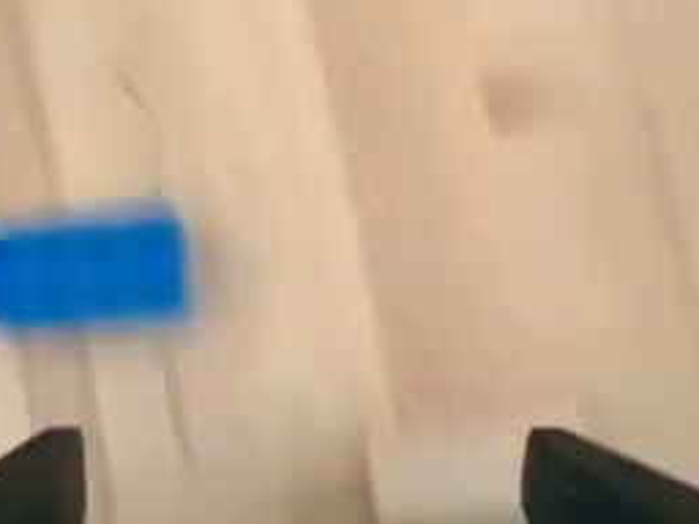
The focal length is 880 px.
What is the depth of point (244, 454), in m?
0.284
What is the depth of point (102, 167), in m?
0.301
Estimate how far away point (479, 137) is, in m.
0.278
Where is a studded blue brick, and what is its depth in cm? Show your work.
Pixel: (83, 268)
Endpoints: (78, 213), (87, 325)
Apparent size = √((87 - 78)² + (325 - 213)²) = 112 px
True size ≈ 3.6 cm
Distance from the camera = focal length · true size / apparent size = 880 · 3.6 / 112 = 28.3 cm
